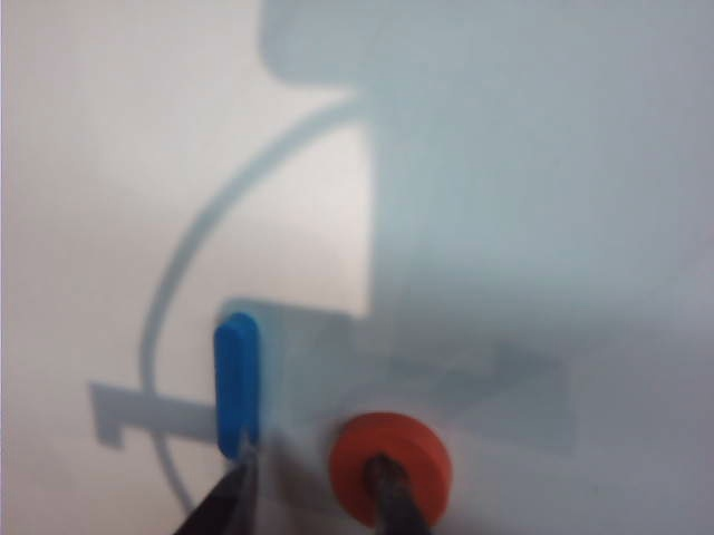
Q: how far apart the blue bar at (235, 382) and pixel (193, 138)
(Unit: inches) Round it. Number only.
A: 2
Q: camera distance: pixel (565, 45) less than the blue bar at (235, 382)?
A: Yes
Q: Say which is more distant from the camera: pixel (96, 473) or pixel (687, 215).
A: pixel (96, 473)
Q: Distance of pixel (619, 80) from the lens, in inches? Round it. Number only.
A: 3
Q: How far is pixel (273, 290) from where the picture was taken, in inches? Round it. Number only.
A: 4
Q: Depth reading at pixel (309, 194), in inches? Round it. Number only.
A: 3
